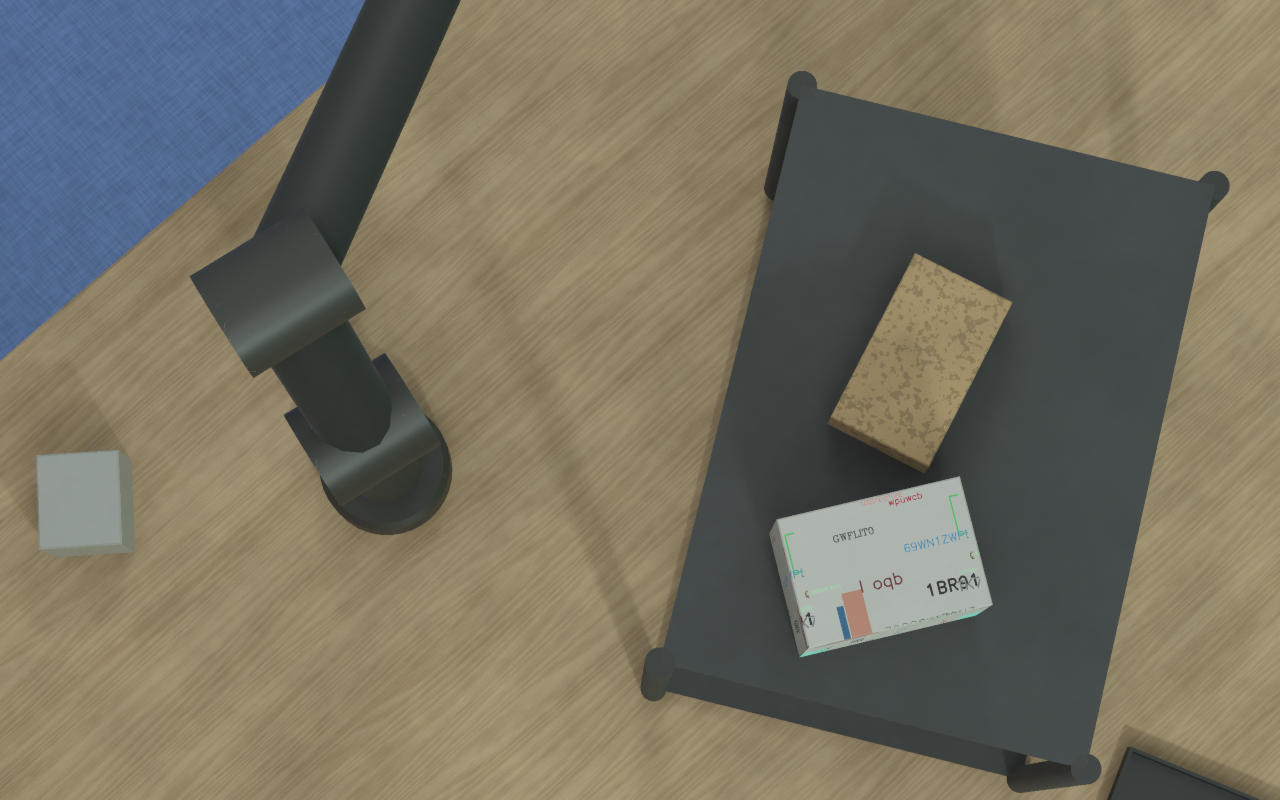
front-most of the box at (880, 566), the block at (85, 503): the box
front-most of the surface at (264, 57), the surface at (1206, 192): the surface at (1206, 192)
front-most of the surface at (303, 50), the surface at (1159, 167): the surface at (1159, 167)
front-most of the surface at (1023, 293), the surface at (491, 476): the surface at (1023, 293)
